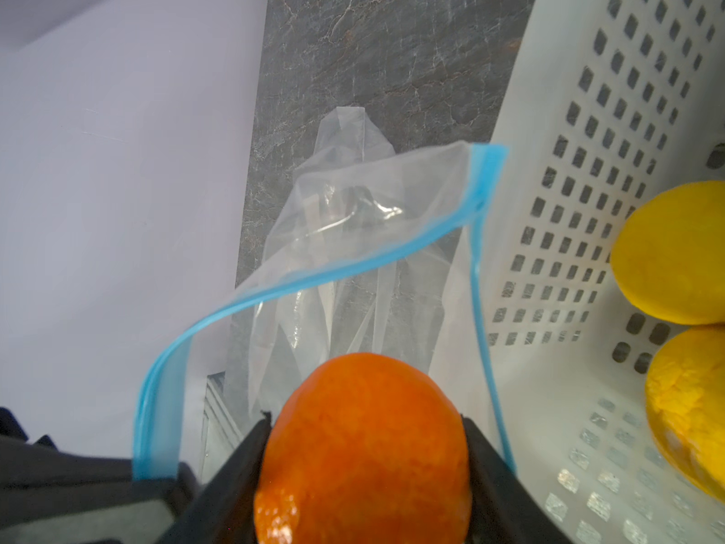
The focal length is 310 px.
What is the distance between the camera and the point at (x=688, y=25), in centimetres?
11.8 cm.

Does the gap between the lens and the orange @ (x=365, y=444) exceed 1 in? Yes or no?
Yes.

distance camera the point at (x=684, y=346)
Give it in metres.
0.118 m.

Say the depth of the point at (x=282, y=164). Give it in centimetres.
42.4 cm.

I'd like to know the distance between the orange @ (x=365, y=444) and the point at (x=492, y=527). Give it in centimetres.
3.2 cm.

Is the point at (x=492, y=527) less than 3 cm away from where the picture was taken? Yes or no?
No.

